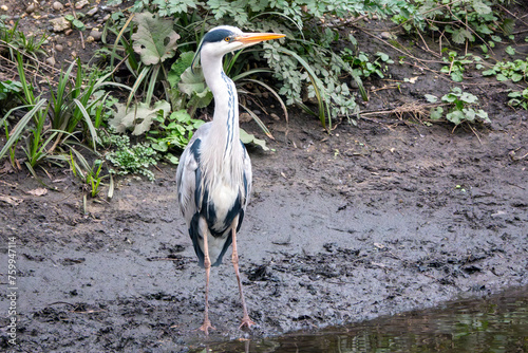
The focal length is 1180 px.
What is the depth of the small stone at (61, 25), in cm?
1498.4
